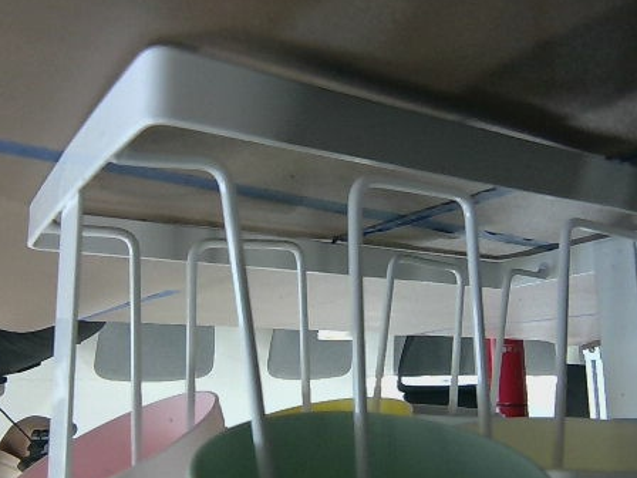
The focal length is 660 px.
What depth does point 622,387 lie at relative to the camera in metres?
0.278

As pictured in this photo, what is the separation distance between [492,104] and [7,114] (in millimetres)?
110

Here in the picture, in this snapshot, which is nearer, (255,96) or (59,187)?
(255,96)

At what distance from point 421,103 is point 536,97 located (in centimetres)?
2.6

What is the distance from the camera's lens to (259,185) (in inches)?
8.17

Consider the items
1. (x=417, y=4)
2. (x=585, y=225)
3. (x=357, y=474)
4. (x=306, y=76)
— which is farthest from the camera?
(x=585, y=225)

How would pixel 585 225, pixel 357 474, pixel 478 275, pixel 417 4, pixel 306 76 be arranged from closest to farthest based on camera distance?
pixel 417 4
pixel 306 76
pixel 357 474
pixel 478 275
pixel 585 225

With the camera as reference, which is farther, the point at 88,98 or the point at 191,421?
the point at 191,421

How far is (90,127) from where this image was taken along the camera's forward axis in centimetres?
15.1

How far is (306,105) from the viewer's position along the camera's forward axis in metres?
0.135

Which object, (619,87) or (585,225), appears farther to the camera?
(585,225)

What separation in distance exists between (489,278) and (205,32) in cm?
24.7

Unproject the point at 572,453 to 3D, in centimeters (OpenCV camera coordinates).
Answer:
(7.7, 6.5, 19.7)

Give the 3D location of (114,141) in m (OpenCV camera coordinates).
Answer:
(-0.040, -0.019, 0.132)

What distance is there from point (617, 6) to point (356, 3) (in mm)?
45

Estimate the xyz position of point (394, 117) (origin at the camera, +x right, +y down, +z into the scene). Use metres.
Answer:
(0.017, -0.027, 0.147)

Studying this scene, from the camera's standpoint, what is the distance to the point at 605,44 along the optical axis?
4.98 inches

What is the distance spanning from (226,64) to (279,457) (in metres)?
0.098

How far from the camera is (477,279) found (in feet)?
0.642

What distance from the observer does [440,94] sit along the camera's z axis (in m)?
0.146

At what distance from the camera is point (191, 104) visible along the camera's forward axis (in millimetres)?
121

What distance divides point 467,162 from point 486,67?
2.9cm

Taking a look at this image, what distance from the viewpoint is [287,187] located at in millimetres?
210
